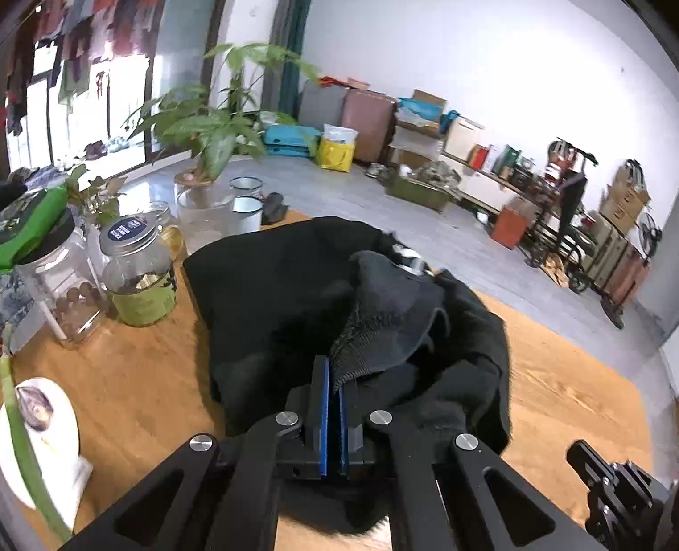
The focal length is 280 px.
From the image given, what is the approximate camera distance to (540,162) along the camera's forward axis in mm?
1736

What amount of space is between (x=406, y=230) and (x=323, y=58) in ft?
6.979

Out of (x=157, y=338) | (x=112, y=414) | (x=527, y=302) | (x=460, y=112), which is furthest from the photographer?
(x=460, y=112)

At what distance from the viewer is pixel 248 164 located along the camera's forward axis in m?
2.062

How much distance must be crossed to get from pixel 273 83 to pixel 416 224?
2164 mm

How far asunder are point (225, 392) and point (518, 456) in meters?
0.375

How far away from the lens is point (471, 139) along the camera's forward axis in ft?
5.965

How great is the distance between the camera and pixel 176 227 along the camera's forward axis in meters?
0.339

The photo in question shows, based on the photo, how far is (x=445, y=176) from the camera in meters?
1.817

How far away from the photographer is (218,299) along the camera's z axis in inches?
11.36

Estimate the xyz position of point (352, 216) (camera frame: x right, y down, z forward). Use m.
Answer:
(0.079, -0.359, 1.622)

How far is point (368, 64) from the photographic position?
201.9 centimetres

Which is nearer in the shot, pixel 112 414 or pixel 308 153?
pixel 112 414

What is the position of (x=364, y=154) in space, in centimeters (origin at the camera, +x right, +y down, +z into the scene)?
(23.4, -111.3, 232.9)

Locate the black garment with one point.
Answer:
[291, 291]

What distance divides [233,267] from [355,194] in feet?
5.485

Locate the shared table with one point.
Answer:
[557, 389]

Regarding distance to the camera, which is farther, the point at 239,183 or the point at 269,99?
the point at 269,99

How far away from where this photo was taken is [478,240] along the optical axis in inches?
68.96

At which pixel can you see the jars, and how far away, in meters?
[137, 277], 0.232 meters
